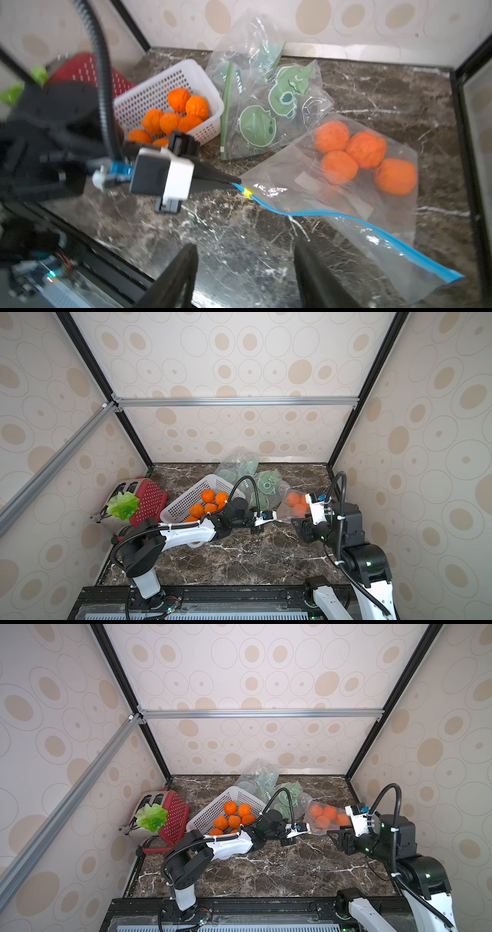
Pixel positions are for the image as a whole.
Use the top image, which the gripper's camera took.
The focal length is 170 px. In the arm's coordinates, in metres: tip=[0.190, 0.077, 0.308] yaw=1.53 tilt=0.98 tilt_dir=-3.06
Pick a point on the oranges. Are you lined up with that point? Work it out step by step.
Oranges: at (366, 149)
Where the gripper would land, going straight down: (271, 255)
Gap right in the image: about 0.206 m
Gap up in the image: about 0.177 m
Image right, in the arm's axes = (cos(yaw), sin(yaw)) = (cos(1.53), sin(1.53)) = (0.041, 0.999)
Image up, in the arm's axes = (-sin(yaw), cos(yaw)) = (-0.999, 0.041)
Move = gap right * image right + gap up * image up = 0.206 * (0.041, 0.999) + 0.177 * (-0.999, 0.041) = (-0.168, 0.213) m
Target = tip + move = (0.190, 0.077) + (-0.168, 0.213) = (0.022, 0.290) m
Length of the move = sqrt((-0.168)^2 + 0.213^2) = 0.271 m
Lined up (within 0.02 m)? 0.271 >= 0.02, so no
